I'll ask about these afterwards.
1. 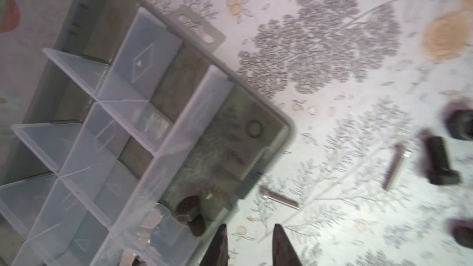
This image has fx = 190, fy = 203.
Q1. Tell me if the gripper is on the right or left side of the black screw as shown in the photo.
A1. left

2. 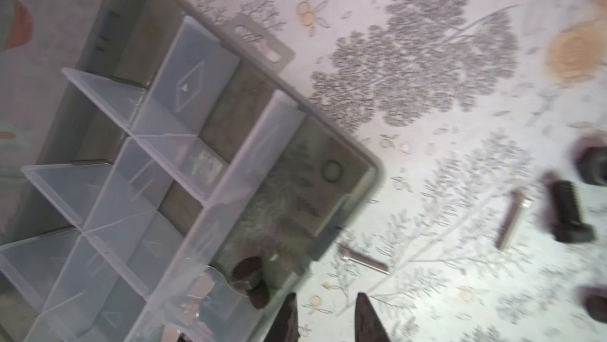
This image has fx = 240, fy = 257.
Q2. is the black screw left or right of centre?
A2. right

